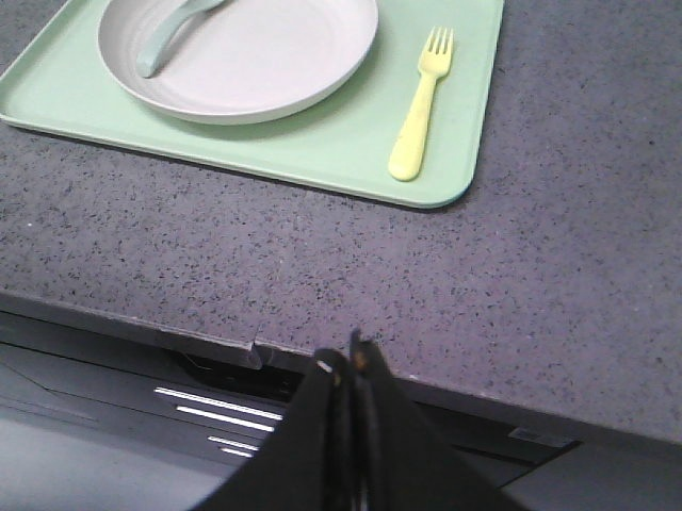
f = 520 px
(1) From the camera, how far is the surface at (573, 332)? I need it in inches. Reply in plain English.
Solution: 12.3 in.
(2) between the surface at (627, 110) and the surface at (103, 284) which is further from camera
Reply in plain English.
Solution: The surface at (627, 110), I'd say.
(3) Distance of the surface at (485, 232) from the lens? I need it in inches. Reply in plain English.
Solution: I'd estimate 13.7 in.
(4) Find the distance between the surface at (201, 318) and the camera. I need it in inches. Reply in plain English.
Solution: It's about 12.6 in away.
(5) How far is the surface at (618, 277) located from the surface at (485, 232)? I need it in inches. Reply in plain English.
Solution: 3.3 in or so.
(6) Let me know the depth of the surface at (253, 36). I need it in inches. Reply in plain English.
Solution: 17.6 in from the camera.
